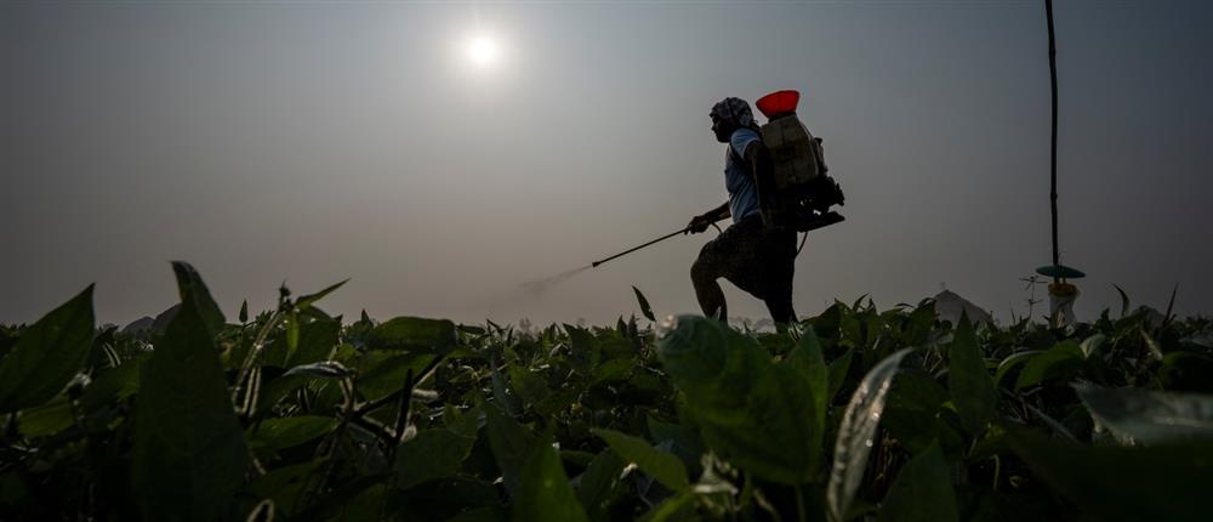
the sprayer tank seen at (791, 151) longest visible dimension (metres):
0.39
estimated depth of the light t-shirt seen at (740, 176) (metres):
4.51
